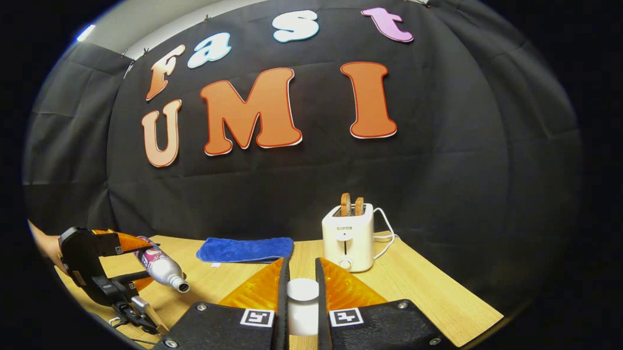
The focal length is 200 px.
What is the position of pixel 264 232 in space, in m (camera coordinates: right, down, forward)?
(-0.172, 0.244, 0.658)

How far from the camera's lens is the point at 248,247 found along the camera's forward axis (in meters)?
0.595

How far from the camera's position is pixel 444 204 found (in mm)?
553

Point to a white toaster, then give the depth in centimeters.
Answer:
(348,245), 40.6 centimeters

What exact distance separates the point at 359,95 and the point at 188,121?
2.117 ft

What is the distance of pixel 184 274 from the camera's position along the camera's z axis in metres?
0.399

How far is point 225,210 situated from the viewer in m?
0.649

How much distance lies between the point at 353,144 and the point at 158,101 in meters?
0.914

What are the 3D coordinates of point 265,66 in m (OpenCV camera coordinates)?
(-0.161, -0.452, 0.575)

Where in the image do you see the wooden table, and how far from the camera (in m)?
[422, 298], 0.248 m

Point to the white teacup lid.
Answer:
(304, 289)

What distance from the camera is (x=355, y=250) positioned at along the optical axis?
1.320 ft

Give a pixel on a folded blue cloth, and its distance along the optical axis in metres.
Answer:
(246, 249), 0.580 metres

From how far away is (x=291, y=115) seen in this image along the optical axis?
58.6 centimetres

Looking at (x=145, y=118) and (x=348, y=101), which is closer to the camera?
(x=348, y=101)

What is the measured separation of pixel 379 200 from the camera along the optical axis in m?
0.616

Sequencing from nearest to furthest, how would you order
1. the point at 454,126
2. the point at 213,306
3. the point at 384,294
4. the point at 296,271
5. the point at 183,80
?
the point at 213,306 → the point at 384,294 → the point at 296,271 → the point at 454,126 → the point at 183,80

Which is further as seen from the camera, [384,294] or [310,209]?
[310,209]

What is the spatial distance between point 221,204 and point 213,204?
0.124ft

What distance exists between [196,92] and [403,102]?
0.785m

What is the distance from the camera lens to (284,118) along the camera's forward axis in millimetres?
589
